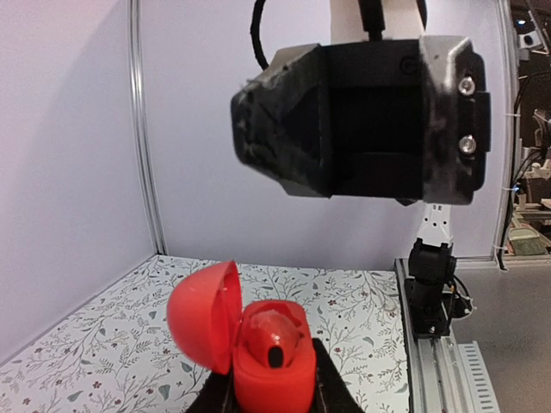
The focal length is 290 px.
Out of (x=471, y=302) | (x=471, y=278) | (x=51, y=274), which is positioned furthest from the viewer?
(x=471, y=278)

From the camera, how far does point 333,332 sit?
0.485 m

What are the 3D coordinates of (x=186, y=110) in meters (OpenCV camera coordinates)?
(-0.245, -0.260, 0.780)

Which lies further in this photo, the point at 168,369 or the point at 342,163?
the point at 168,369

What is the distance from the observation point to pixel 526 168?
530 mm

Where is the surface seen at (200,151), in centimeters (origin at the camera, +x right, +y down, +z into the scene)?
(-20.4, -14.5, 80.1)

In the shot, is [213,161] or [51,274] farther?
[213,161]

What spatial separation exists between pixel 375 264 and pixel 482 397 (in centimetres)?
47.7

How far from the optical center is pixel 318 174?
0.360ft

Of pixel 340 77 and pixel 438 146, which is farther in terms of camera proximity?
pixel 340 77

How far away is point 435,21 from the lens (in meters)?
0.531

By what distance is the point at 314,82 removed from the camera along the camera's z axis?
4.10 inches

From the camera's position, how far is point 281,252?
2.665 ft

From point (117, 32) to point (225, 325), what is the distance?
942mm

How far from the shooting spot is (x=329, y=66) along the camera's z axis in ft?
0.381

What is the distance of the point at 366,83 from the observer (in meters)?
0.111

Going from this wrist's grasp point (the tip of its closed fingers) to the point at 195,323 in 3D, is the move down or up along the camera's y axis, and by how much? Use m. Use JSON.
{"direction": "up", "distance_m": 0.025}

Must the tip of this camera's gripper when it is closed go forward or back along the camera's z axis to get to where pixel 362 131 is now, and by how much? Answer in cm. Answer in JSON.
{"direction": "forward", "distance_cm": 3.0}

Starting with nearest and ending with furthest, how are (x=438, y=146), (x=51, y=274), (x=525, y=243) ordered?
1. (x=438, y=146)
2. (x=51, y=274)
3. (x=525, y=243)

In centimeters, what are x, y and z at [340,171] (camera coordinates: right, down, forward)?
(3.0, -1.4, 12.9)

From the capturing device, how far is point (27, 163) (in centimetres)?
48.2

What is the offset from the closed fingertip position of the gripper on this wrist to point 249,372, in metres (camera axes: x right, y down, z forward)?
(-0.006, -0.014, -0.036)

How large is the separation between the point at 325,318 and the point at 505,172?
1.837 feet

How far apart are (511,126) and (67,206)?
1.085 meters

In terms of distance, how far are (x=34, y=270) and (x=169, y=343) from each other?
1.158ft

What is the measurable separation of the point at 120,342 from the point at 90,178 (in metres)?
0.425

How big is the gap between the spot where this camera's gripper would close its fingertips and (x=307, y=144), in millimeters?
76
